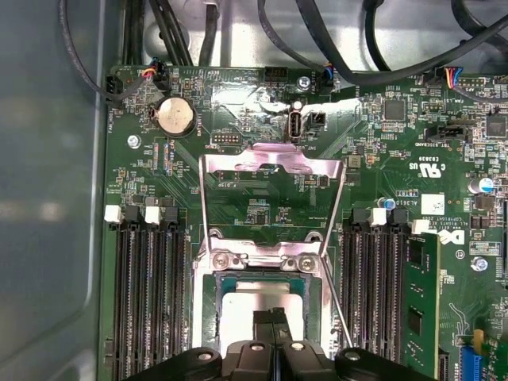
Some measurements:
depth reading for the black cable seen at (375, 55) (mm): 183
